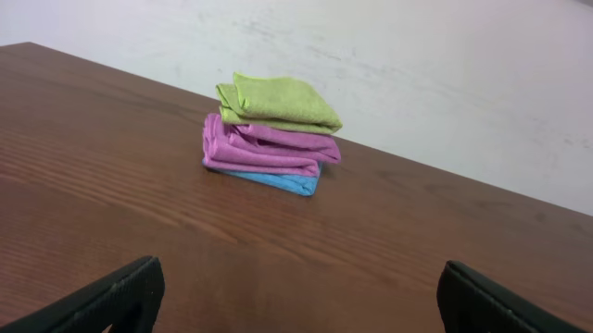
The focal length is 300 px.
[request] Would the purple cloth at pixel (258, 139) be too wide to fit between fingers spread 5 cm apart?
[reply] No.
[request] Tell me the move, in the camera's own directions (left/right, up/down, forward/back), that brings the green cloth at pixel (279, 103) to where the purple cloth at pixel (258, 139) is.
[reply] Left 2.7 cm, down 4.9 cm, back 0.9 cm.
